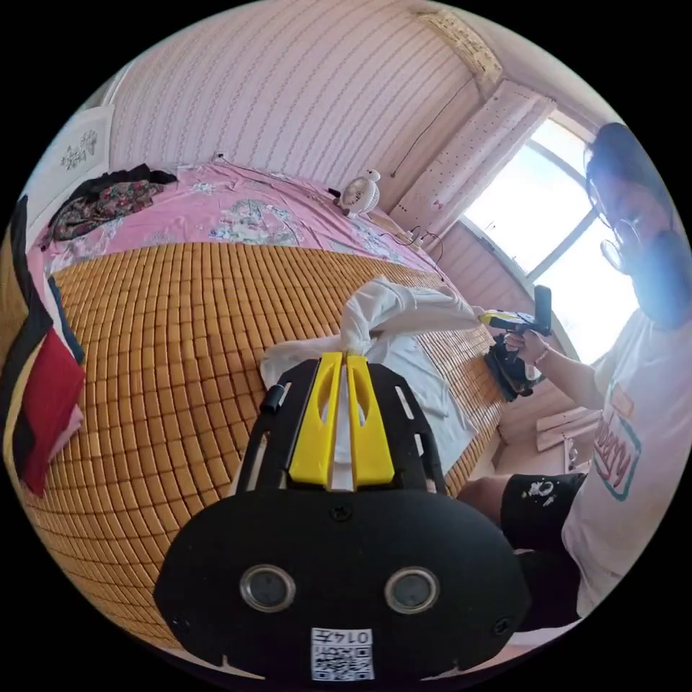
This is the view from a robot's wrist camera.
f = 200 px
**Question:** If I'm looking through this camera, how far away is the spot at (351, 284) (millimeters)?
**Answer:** 607 millimetres

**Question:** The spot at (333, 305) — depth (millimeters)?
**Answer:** 513 millimetres

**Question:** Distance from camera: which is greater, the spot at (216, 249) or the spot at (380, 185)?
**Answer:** The spot at (380, 185)

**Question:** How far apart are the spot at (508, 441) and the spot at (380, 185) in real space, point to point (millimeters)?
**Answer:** 2836 millimetres

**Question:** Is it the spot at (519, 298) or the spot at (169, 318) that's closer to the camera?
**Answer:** The spot at (169, 318)

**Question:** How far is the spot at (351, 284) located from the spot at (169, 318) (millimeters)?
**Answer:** 491 millimetres

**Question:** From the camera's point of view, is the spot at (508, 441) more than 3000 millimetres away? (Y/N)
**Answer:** N

